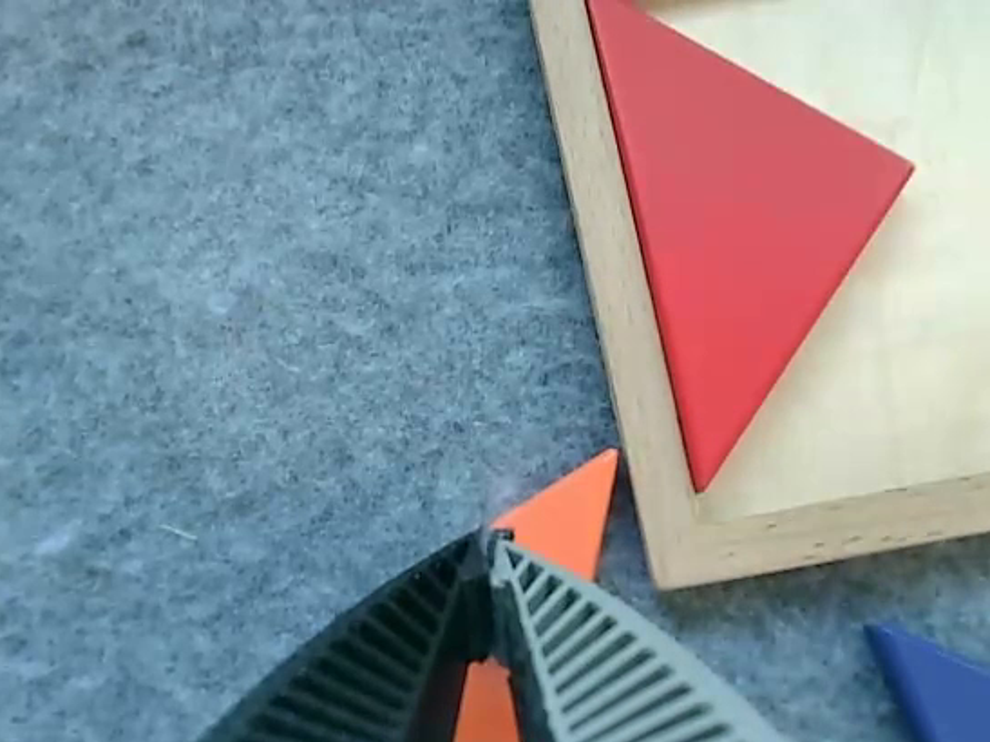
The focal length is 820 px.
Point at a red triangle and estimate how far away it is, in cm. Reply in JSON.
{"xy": [730, 201], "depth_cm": 14.1}
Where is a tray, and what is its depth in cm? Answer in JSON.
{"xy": [648, 417], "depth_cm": 13.7}
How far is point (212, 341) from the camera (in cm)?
15.2
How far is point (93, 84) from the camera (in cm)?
16.4
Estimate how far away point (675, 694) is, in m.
0.089
